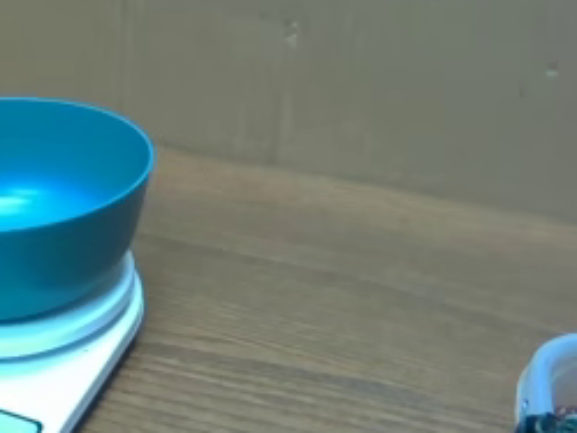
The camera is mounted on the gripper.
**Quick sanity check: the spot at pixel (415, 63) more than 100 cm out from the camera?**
No.

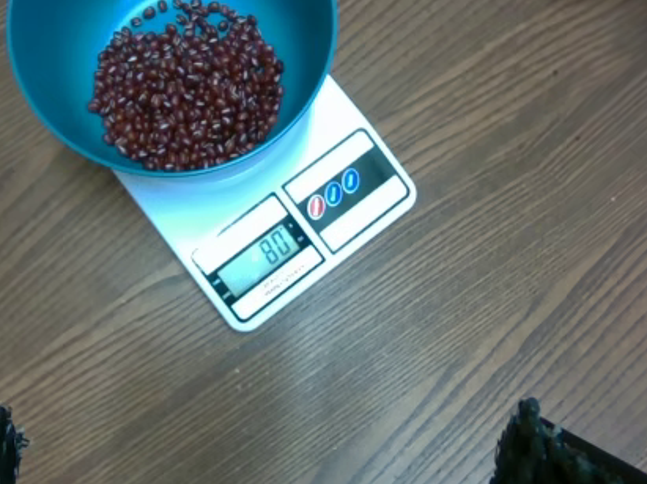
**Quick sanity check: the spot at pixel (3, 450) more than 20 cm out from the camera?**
No.

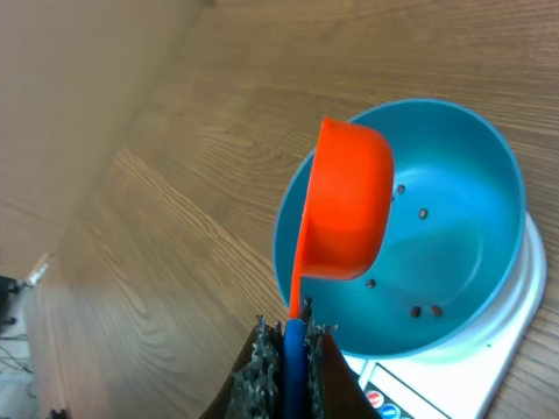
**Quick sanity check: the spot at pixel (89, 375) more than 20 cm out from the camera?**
Yes.

